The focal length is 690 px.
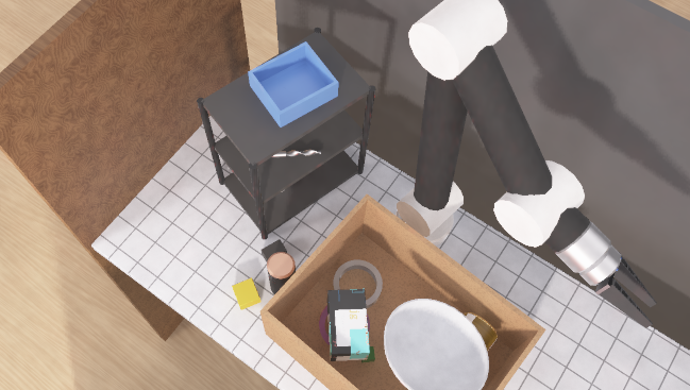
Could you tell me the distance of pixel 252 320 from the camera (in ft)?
4.489

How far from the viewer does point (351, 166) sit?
1.509 metres

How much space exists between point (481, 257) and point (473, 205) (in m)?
0.331

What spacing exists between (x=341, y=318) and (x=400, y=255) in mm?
223

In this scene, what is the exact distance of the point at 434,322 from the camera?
4.148ft

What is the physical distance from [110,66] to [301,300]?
1.910 feet

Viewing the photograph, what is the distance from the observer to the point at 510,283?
4.679ft

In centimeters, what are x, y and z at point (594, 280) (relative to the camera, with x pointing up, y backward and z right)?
(-12.6, -103.3, 36.9)

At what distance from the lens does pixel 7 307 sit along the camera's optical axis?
2.207 m

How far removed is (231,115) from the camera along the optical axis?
1.186m

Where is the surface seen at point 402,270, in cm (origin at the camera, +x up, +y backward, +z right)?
(-15.5, -142.4, 11.8)

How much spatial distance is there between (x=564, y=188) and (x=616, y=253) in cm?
12.7

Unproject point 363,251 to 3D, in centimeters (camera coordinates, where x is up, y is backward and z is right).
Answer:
(-11.7, -143.7, 3.7)

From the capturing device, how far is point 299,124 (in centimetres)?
118.4

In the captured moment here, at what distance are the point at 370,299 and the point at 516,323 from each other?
11.13 inches

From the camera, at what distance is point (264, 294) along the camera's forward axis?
139.1 cm

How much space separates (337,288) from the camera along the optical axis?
54.18 inches
